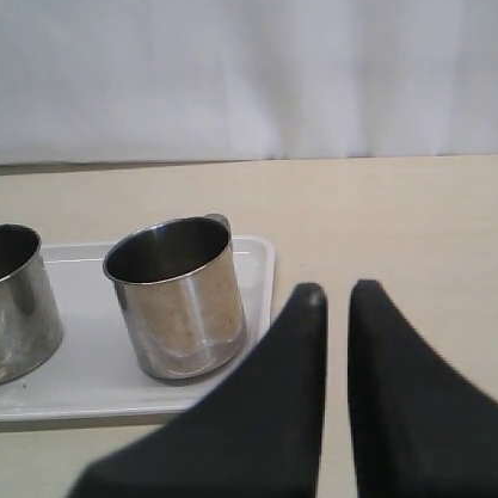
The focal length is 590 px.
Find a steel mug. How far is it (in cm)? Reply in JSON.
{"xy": [197, 300], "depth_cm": 36.4}
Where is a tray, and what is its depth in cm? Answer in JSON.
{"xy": [92, 377], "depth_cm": 40.1}
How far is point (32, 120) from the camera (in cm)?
68.3
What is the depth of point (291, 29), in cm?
63.8
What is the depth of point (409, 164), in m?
0.698
